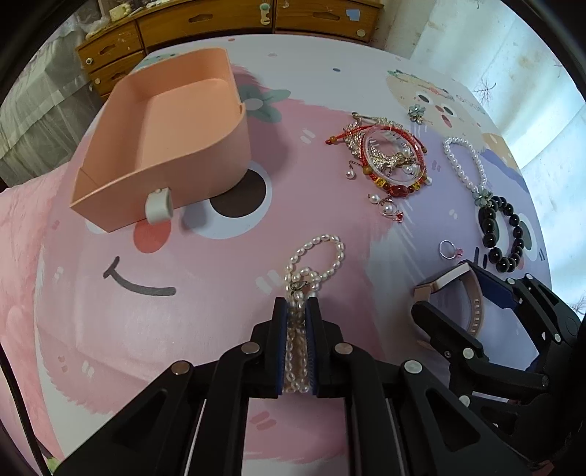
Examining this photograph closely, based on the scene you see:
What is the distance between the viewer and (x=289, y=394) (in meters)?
0.118

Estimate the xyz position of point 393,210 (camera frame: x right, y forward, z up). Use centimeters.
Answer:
(7.9, 16.0, 2.9)

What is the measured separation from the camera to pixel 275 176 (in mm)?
161

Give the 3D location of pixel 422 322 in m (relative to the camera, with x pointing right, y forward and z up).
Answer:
(0.083, 0.121, -0.047)

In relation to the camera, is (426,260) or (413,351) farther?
(426,260)

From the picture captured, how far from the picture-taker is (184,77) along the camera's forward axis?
0.594ft

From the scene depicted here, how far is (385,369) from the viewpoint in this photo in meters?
0.067

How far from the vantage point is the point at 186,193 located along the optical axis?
0.449ft

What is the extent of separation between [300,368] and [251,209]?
0.108 m

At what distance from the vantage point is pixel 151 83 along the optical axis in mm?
168

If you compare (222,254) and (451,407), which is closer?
(451,407)

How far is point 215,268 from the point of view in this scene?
0.138 meters

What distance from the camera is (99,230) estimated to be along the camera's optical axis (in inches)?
5.45

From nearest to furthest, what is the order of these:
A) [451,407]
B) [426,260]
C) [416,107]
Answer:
[451,407] → [426,260] → [416,107]

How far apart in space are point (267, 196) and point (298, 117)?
0.092 metres

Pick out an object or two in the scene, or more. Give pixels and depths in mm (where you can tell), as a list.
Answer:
- pink box [165, 147]: 163 mm
- pearl necklace [315, 264]

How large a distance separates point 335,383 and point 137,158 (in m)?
0.221

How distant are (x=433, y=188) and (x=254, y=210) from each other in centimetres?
16.0
